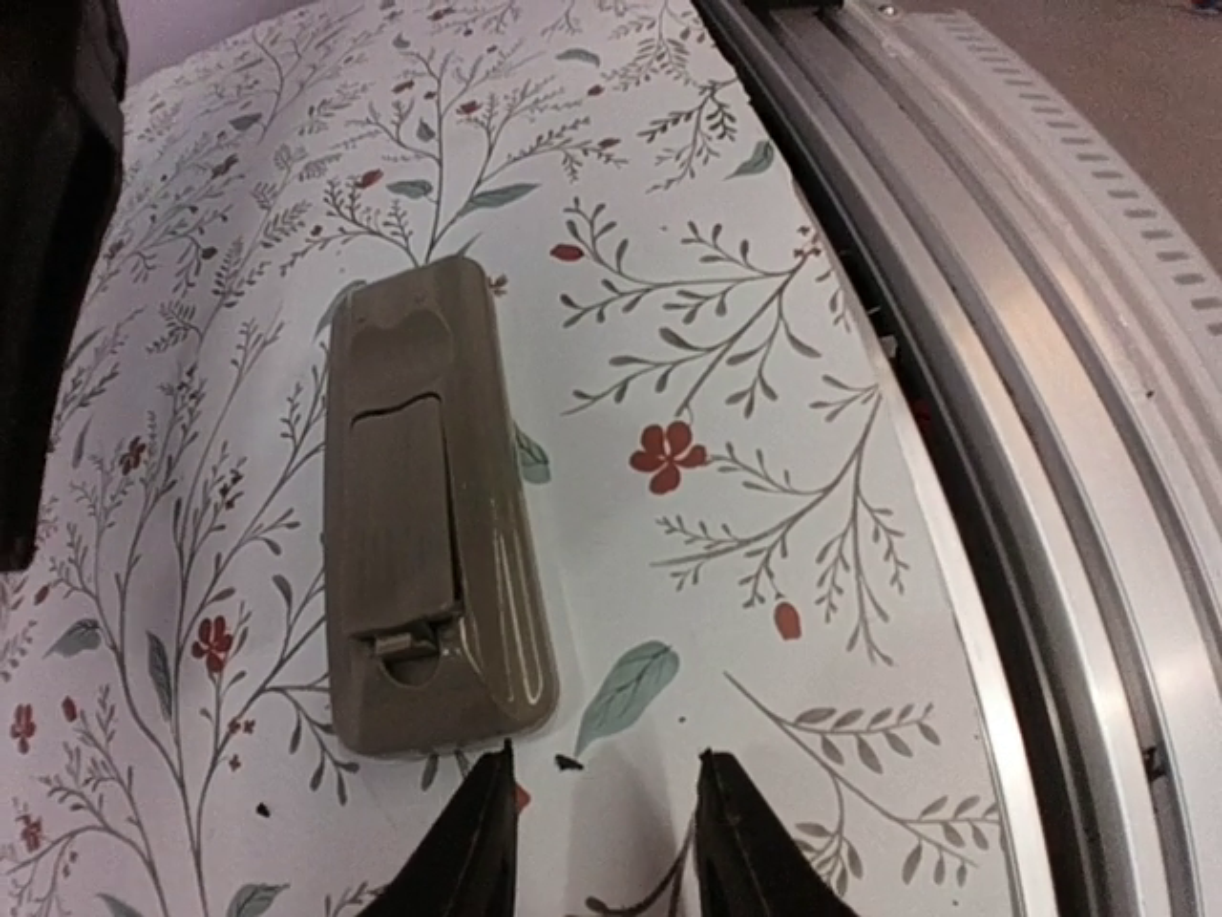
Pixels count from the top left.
The breadth of the beige battery cover is about 4.5 centimetres.
